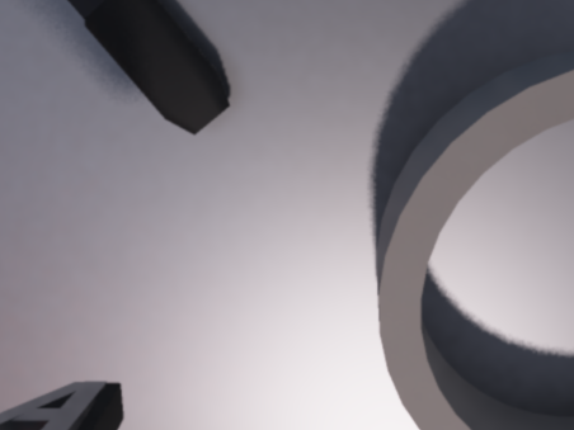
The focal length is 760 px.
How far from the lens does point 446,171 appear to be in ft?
0.441

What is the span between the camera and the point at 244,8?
0.153 meters

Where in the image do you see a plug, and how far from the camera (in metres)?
(137, 31), 0.149 metres

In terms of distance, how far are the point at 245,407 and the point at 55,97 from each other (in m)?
0.080

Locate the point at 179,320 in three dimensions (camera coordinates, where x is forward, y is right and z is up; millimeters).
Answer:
(174, -24, -24)

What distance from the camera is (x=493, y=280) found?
16.4 cm

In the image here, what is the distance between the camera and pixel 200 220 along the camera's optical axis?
167 mm

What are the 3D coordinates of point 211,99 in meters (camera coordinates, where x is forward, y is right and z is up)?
(0.152, -0.015, 0.022)

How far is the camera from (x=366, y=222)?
16.3cm

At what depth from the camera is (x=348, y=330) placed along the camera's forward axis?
0.561 feet

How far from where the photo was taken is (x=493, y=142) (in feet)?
0.433

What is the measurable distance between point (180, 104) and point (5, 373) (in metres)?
0.079

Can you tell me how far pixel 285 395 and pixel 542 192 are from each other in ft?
0.244

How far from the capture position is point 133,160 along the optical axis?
6.47 inches

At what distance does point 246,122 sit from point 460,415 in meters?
0.074
